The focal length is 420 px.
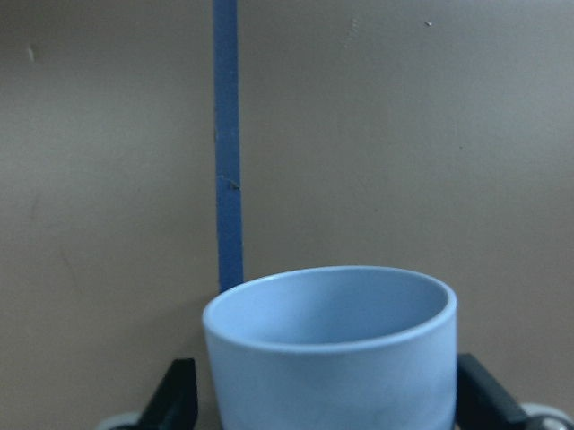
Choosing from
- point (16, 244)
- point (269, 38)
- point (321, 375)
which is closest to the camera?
point (321, 375)

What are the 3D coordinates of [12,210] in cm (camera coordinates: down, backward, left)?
(-0.2, -15.6, 10.4)

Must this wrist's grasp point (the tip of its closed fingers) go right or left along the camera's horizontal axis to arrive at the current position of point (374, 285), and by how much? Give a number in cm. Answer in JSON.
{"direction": "right", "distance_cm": 2.4}

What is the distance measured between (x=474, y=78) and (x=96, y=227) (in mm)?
180

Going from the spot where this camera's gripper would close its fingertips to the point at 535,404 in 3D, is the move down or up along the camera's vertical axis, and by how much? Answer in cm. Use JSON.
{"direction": "down", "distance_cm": 3.2}

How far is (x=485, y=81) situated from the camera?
19.7 centimetres

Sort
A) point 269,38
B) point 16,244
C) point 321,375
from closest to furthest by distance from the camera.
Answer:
1. point 321,375
2. point 16,244
3. point 269,38

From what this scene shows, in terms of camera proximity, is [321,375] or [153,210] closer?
[321,375]

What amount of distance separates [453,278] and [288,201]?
3.32 inches

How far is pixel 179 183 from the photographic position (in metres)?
0.17

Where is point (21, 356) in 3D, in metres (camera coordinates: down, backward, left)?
(0.053, -0.155, 0.100)

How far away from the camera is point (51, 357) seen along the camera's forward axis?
0.515 feet

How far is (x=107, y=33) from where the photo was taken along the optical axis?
164mm

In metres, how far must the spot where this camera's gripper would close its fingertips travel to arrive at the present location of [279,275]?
0.04

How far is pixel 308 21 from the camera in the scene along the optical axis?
180 millimetres

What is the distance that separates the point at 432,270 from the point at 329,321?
56 mm

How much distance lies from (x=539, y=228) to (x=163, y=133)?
17.9 centimetres

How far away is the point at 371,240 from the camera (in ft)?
0.60

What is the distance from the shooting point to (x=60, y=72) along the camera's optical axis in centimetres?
16.0

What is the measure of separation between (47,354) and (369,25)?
0.19m

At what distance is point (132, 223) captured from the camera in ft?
0.54

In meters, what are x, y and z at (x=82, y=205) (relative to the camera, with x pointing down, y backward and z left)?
(-0.004, -0.161, 0.079)

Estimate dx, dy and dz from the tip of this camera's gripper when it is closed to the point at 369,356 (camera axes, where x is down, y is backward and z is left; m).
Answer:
(-0.018, 0.041, -0.011)

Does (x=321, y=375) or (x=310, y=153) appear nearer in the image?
(x=321, y=375)

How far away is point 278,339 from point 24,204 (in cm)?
10.9

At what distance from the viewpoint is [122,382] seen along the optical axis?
162mm

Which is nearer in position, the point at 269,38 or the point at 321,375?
the point at 321,375
